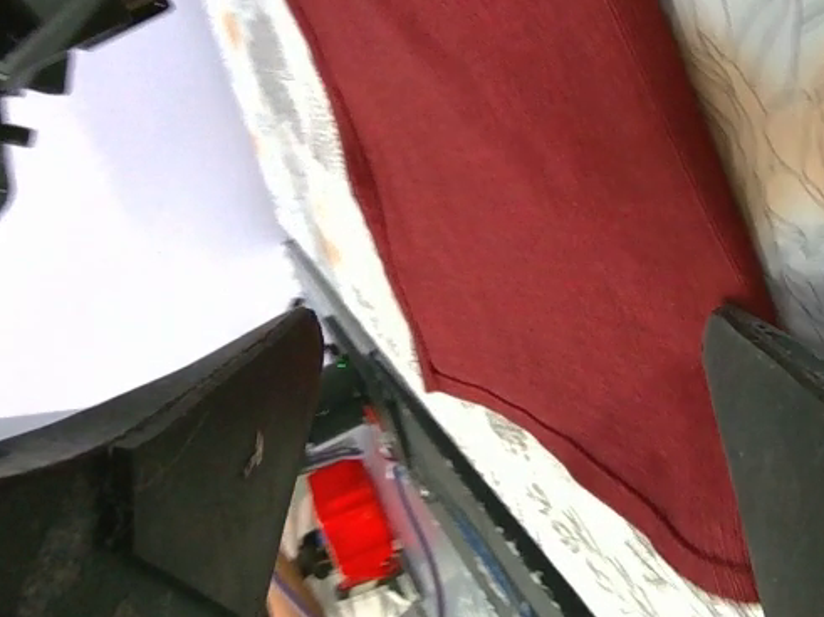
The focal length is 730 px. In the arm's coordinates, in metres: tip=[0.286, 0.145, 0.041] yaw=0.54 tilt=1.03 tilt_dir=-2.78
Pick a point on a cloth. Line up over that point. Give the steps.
Cloth: at (556, 225)
Going straight down, the gripper lands at: (651, 255)
Offset right in the image ~ -0.037 m
Offset up in the image ~ -0.019 m, ignoring height (the point only appears above the landing spot because of the viewpoint)
Image right, in the arm's axes = (cos(yaw), sin(yaw)) = (cos(0.54), sin(0.54)) = (0.858, 0.514)
Image up, in the arm's axes = (-sin(yaw), cos(yaw)) = (-0.514, 0.858)
Move = offset right * image right + offset up * image up = -0.037 * (0.858, 0.514) + (-0.019) * (-0.514, 0.858) = (-0.022, -0.035) m
New position = tip + move = (0.286, 0.145) + (-0.022, -0.035) = (0.264, 0.110) m
Distance to move = sqrt((-0.022)**2 + (-0.035)**2) = 0.041 m
Lined up before the move (within 0.02 m)? 0.041 >= 0.02, so no
